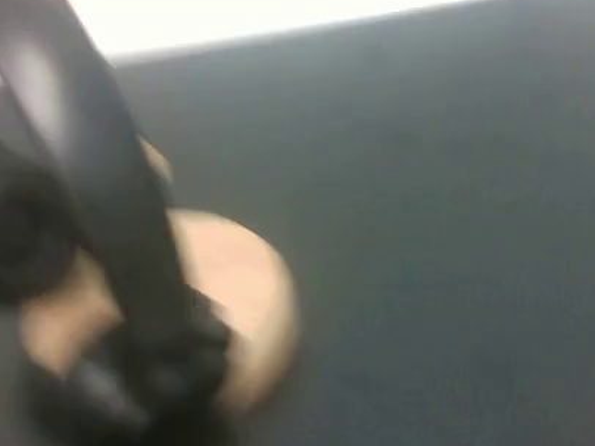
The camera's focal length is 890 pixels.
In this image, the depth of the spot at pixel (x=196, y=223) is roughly 46.4 cm.
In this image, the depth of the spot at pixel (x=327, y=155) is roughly 52.3 cm.
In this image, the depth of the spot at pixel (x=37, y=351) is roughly 41.6 cm.
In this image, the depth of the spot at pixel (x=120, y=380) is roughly 35.1 cm.
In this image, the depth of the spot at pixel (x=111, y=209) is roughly 27.6 cm.
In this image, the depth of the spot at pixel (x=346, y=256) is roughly 44.9 cm.
